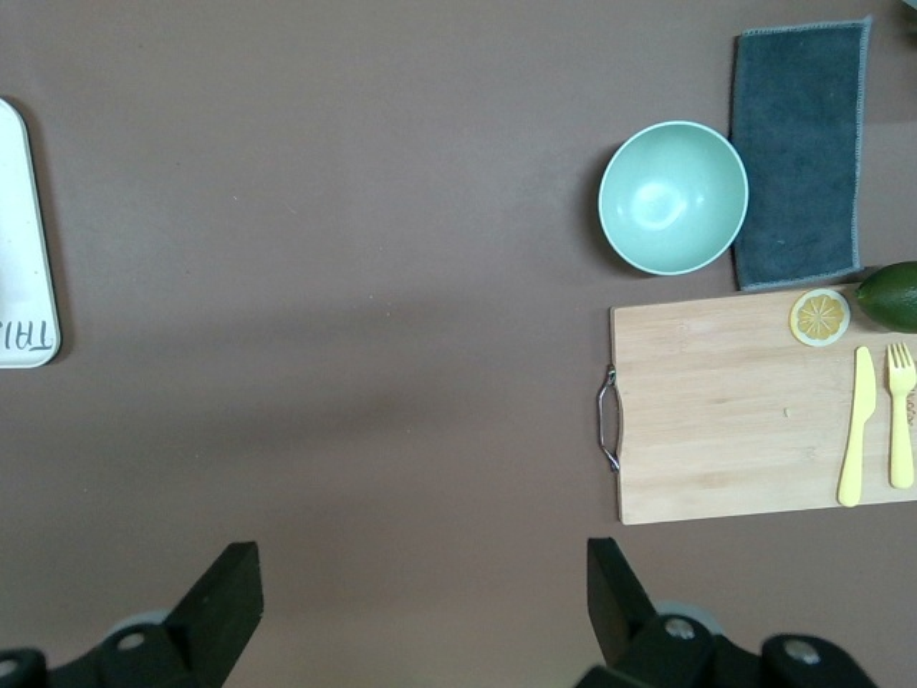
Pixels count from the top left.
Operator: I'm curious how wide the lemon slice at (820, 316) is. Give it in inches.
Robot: ~2.4 inches
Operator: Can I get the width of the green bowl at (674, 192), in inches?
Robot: ~5.1 inches
